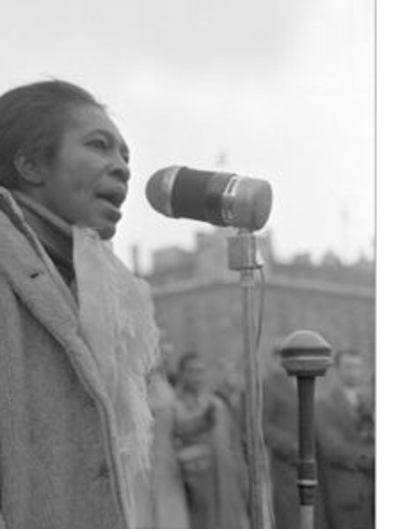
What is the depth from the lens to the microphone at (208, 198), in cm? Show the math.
Edge pixels: (145, 186), (272, 207)
Real size parallel to the image plane ≈ 20.7 cm
Apparent size = √((272 − 145)² + (207 − 186)²) = 129 px
Focal length ≈ 1320 px
Distance from the camera = focal length × real size ÷ apparent size = 1320 × 20.7 ÷ 129 = 211.8 cm
